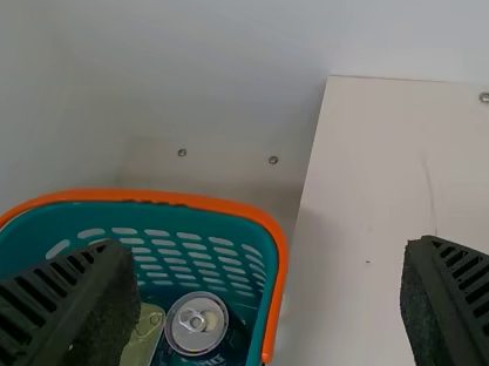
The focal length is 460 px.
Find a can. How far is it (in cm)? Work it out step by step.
Pixel: (204, 333)
Edges: (195, 364), (224, 304)
Span in the image = sqrt((224 - 195)**2 + (364 - 304)**2) = 67 px
Real span ~ 5.4 cm
Depth = focal length * real span / span in the image = 460 * 5.4 / 67 = 37.1 cm
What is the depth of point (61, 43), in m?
0.537
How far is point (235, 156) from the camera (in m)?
0.660
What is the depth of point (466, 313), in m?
0.086
